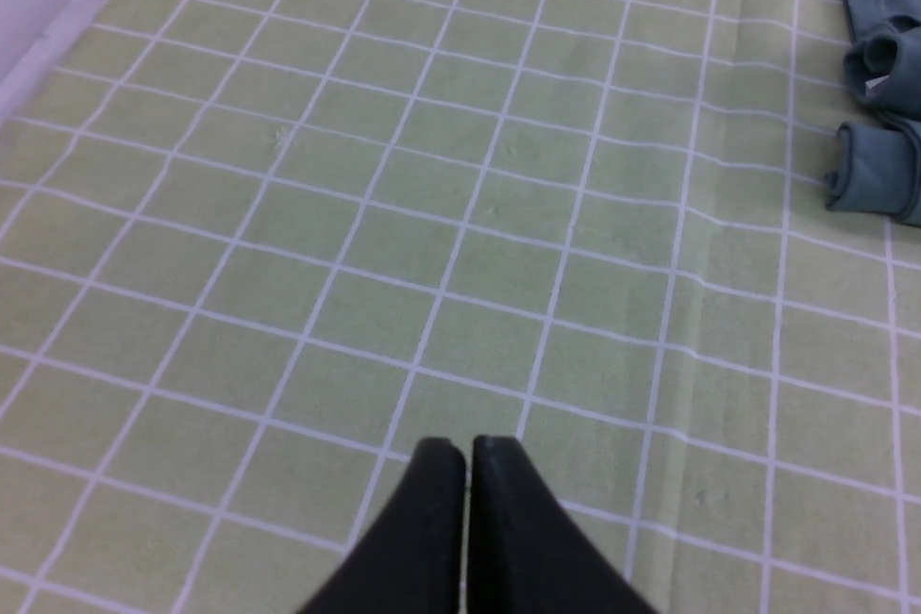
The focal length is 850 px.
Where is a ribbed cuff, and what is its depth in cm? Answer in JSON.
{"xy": [870, 186], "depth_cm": 38.4}
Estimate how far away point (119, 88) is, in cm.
42.7
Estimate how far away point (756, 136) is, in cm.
42.8
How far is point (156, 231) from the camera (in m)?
0.38
